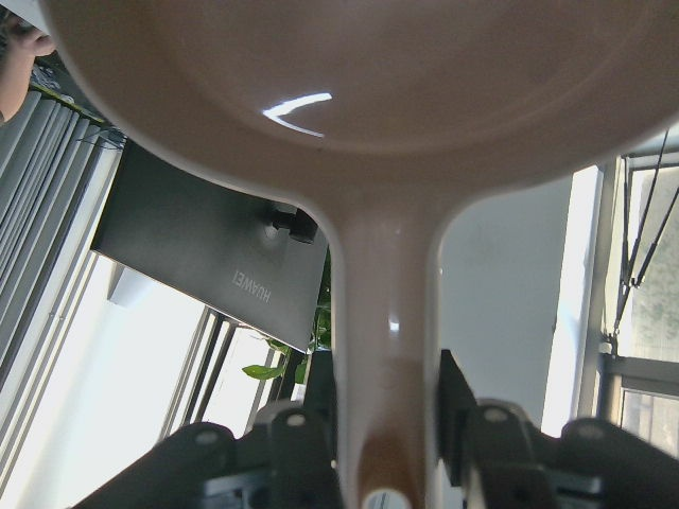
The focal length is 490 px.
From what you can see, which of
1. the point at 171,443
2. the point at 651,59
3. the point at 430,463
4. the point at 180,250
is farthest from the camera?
the point at 180,250

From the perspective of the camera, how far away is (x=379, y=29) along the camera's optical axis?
163mm

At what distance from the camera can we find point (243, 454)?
9.9cm

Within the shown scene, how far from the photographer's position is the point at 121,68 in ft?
0.476

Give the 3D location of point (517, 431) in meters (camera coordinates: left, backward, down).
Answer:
(-0.034, -0.096, 0.035)

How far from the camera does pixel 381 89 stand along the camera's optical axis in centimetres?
16.5

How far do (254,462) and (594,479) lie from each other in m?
0.064

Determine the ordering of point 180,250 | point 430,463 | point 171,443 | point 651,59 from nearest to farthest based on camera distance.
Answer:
1. point 171,443
2. point 430,463
3. point 651,59
4. point 180,250

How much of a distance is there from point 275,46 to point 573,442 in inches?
5.65

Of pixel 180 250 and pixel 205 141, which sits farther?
pixel 180 250

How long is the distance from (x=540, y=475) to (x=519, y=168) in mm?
86

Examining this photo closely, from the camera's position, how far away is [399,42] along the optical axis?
0.163 meters

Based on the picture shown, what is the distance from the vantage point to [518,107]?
160mm

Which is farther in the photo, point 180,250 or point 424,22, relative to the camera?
point 180,250

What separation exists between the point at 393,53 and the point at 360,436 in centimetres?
12.1

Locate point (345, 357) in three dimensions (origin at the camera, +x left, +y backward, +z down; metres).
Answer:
(0.000, -0.127, 0.027)

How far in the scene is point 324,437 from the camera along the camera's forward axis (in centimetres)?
9.3

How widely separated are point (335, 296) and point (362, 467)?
43mm

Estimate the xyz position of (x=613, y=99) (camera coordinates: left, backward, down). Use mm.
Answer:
(-80, -145, -46)

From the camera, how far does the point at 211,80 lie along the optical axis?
16.5 cm

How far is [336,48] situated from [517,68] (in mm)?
60

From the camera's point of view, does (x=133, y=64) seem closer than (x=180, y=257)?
Yes

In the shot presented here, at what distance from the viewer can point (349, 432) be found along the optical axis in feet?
0.410
